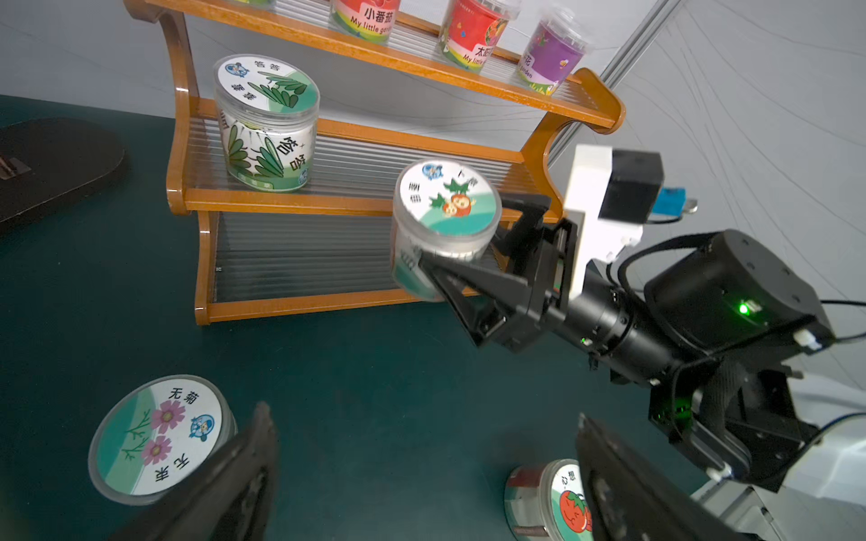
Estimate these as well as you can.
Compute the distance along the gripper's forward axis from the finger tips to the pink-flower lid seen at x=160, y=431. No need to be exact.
90 mm
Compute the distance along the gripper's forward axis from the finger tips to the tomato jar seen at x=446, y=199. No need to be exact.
154 mm
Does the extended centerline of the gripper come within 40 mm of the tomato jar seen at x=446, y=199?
yes
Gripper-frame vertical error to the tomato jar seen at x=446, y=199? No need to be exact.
up by 26 mm
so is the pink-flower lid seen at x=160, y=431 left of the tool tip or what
yes
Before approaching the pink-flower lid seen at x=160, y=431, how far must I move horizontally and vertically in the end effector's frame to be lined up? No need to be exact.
left by 205 mm, down by 126 mm
